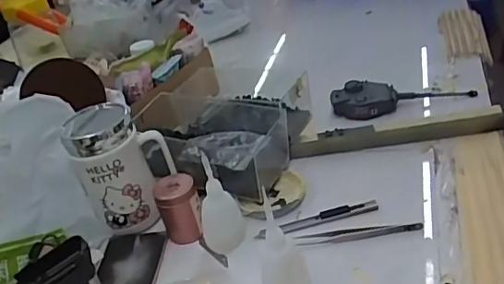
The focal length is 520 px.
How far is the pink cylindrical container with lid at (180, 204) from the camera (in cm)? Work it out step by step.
Opposite edges: (169, 175), (191, 243)
True size ≈ 7.8 cm
Size in the image = √((191 − 169)² + (243 − 175)²) = 71 px
Distance = focal length × true size / size in the image = 520 × 7.8 / 71 = 57.1 cm
